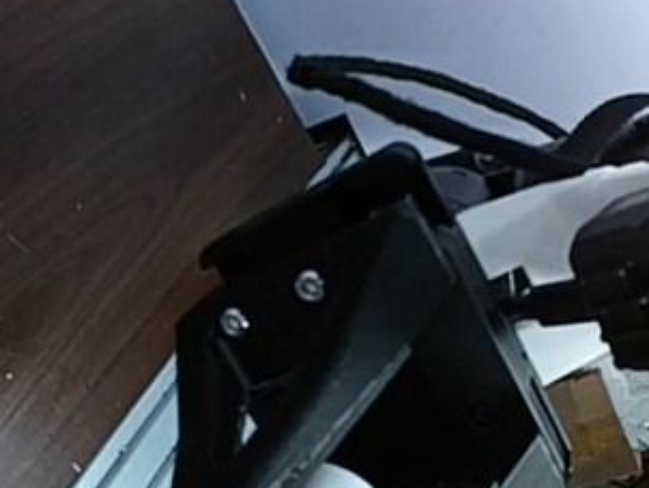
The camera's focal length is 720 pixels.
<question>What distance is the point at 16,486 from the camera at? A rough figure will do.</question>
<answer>Roughly 360 mm</answer>
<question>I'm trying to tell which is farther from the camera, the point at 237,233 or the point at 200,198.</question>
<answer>The point at 200,198</answer>
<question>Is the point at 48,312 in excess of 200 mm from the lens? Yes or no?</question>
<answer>Yes</answer>
